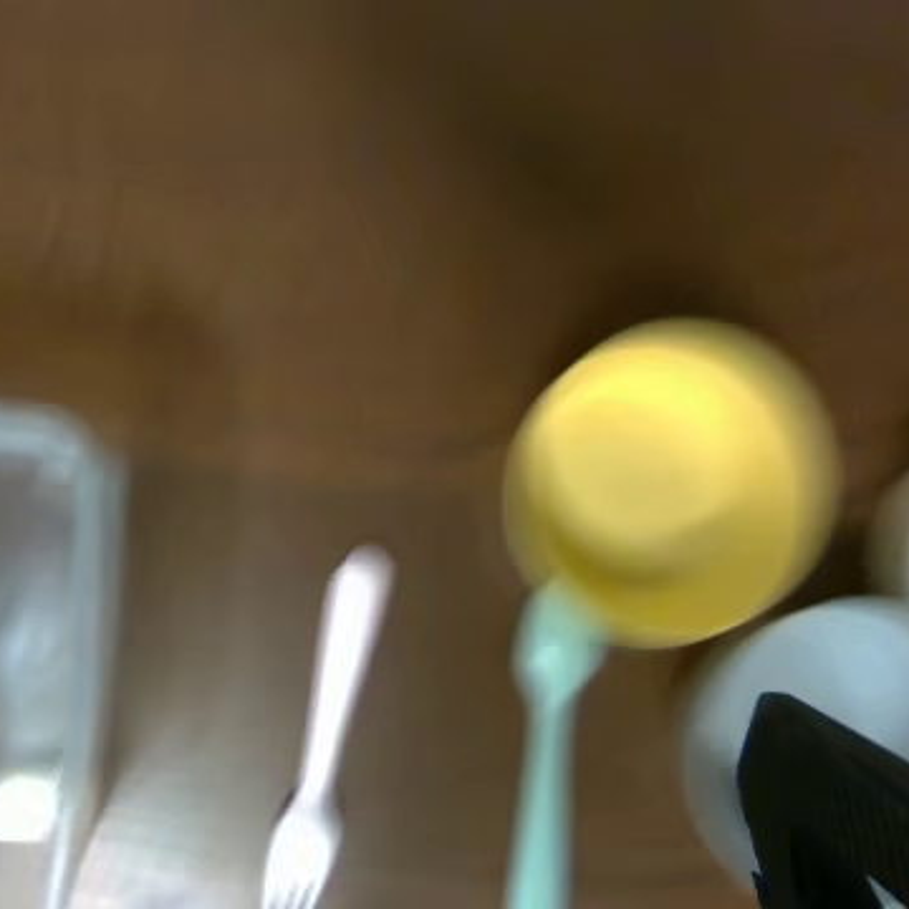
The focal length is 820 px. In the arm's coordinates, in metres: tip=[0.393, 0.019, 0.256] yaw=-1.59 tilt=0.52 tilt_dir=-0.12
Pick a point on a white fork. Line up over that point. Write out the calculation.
White fork: pixel (304, 844)
Spot straight below the gripper: (305, 585)
Offset right in the picture: about 0.000 m
Offset up in the picture: about -0.109 m
Picture right, in the arm's axes = (cos(yaw), sin(yaw)) = (cos(-1.59), sin(-1.59)) = (-0.019, -1.000)
Picture up, in the arm's axes = (-sin(yaw), cos(yaw)) = (1.000, -0.019)
Move = offset right * picture right + offset up * picture up = 0.000 * (-0.019, -1.000) + (-0.109) * (1.000, -0.019) = (-0.109, 0.002) m
Goal = tip + move = (0.393, 0.019) + (-0.109, 0.002) = (0.284, 0.021) m
Distance to move = sqrt((-0.109)^2 + 0.002^2) = 0.109 m
Lined up before moving (within 0.02 m)? 0.109 >= 0.02, so no
